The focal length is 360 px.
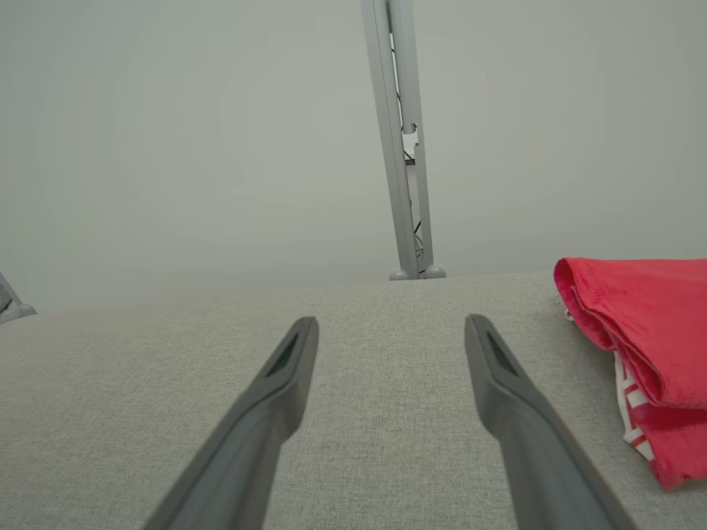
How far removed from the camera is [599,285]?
23.3 cm

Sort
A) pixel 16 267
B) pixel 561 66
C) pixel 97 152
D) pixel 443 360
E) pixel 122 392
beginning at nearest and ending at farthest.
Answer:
pixel 443 360, pixel 122 392, pixel 561 66, pixel 97 152, pixel 16 267

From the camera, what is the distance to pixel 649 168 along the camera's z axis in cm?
51.4

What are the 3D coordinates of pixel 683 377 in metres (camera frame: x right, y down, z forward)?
(0.156, 0.054, 0.156)

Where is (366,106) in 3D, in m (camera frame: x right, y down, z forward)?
(0.021, -0.251, 0.574)

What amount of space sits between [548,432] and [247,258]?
72.5 centimetres

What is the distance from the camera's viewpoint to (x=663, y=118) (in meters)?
0.478

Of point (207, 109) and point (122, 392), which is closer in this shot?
point (122, 392)

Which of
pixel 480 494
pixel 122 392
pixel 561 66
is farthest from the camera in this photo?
pixel 561 66

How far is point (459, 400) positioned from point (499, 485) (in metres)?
0.058

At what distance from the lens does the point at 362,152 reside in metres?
0.608

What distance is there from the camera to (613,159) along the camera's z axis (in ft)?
1.713

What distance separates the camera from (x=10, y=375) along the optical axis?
0.405 metres

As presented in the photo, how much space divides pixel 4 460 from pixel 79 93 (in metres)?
0.600

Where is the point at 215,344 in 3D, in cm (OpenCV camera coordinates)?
(-13.1, 7.7, 36.1)

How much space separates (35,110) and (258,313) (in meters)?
0.621

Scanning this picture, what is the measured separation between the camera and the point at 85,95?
2.097 ft

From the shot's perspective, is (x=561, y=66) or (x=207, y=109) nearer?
(x=561, y=66)

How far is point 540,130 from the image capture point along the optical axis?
532 millimetres

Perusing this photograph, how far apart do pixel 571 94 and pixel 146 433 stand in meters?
0.637

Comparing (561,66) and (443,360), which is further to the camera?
(561,66)

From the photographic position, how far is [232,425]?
7.0 cm

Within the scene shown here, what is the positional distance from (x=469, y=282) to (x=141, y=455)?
0.314 metres
